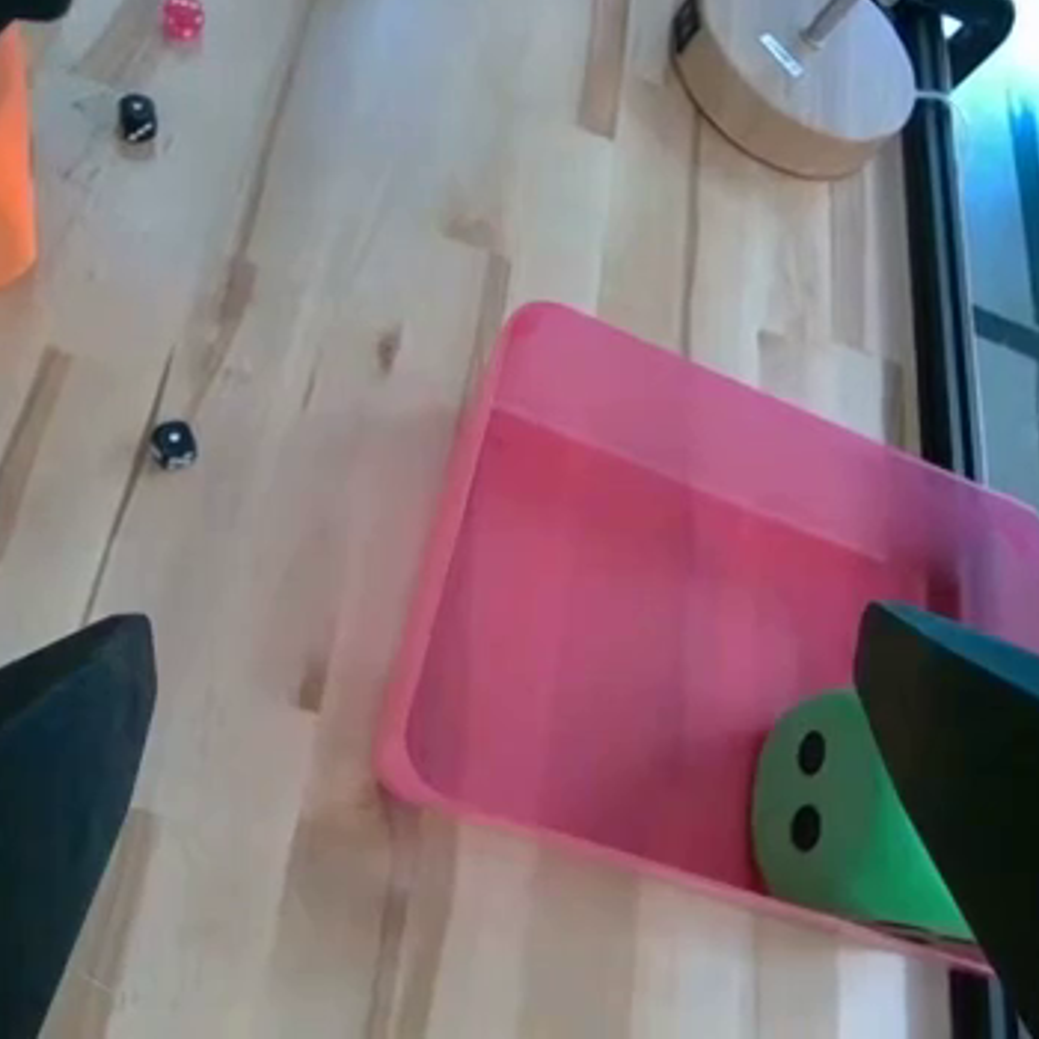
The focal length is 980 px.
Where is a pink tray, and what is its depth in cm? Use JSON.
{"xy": [684, 565], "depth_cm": 42.1}
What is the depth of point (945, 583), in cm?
44.8
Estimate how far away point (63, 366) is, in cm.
36.6
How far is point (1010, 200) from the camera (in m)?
2.08
